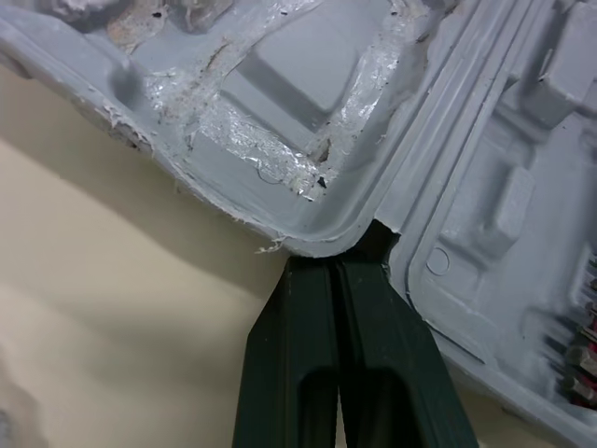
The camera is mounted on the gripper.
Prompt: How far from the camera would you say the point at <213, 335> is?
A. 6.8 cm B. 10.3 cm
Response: B

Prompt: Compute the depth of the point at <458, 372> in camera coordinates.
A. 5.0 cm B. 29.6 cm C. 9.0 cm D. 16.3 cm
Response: C

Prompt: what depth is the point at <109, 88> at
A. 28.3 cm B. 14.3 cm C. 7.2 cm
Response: C

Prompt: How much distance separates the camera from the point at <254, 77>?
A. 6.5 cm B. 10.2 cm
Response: B

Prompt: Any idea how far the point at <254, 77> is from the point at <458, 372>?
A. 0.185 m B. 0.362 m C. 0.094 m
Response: C

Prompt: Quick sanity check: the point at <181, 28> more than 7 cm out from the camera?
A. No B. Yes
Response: B

